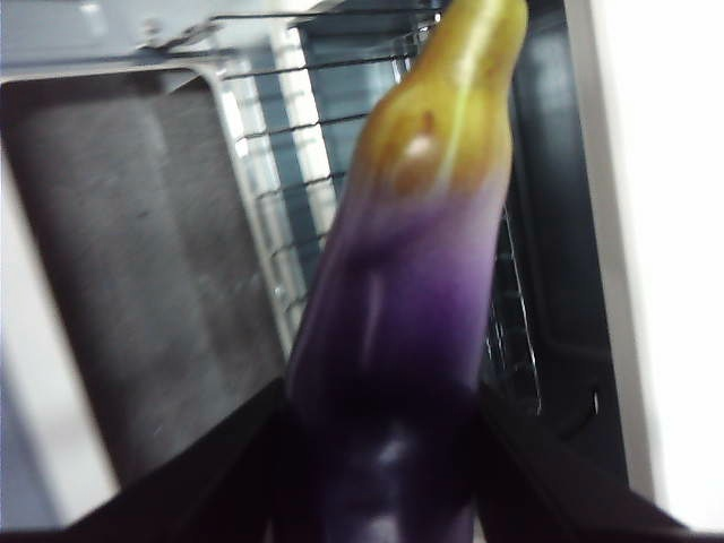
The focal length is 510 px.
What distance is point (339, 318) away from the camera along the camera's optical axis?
87 mm

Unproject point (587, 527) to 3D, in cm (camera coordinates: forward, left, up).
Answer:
(6.5, -2.8, -3.3)

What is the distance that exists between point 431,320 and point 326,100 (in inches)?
9.01

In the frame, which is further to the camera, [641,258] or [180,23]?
[180,23]

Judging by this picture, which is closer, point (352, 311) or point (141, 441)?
point (352, 311)

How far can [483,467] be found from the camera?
9.6 cm

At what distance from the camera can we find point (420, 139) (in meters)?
0.087

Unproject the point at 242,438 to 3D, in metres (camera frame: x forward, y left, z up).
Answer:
(0.089, 0.022, -0.029)

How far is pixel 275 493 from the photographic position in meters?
0.095

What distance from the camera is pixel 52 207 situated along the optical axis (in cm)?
22.2

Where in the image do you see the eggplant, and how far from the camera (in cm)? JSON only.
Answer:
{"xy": [396, 339], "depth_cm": 8.6}

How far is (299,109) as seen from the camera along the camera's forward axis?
0.927 ft

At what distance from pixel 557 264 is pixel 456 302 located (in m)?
0.333

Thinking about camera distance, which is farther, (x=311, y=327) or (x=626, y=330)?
(x=626, y=330)

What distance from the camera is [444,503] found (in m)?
0.089

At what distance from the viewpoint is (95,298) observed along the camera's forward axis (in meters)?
0.234

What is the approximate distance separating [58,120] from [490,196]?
0.693 ft
